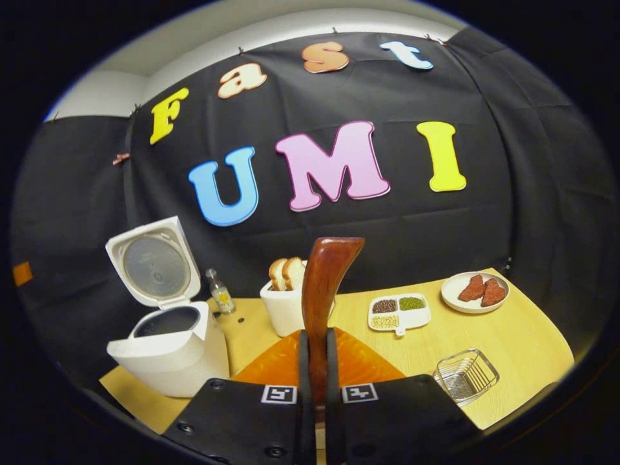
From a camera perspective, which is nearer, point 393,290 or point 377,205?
point 393,290

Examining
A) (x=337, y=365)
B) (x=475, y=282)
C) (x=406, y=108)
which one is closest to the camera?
(x=337, y=365)

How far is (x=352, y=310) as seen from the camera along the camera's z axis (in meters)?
0.539

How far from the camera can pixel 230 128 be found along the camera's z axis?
0.705 m

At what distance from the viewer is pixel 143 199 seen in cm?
80.5

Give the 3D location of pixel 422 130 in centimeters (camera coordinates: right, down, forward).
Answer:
(39.6, -41.5, 57.4)

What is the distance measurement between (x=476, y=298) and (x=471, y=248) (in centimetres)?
34.0

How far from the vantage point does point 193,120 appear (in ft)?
2.364

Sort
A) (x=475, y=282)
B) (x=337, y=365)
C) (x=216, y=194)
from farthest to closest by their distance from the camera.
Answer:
(x=216, y=194) > (x=475, y=282) > (x=337, y=365)

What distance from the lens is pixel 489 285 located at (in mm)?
373

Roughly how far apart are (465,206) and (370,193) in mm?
370

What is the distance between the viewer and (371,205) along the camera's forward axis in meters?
0.670

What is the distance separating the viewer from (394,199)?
2.128 feet

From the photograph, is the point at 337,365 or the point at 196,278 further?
the point at 196,278

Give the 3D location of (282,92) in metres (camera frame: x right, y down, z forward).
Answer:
(-0.113, -0.628, 0.638)

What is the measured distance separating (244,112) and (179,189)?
0.480 metres

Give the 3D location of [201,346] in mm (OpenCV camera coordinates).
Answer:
(-192, 224, 274)

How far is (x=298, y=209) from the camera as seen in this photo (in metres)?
0.726

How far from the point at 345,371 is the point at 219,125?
3.131ft

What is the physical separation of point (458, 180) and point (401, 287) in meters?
0.480

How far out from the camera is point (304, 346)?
0.102 metres

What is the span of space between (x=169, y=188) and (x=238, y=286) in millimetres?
629

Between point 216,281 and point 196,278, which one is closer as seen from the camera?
point 196,278
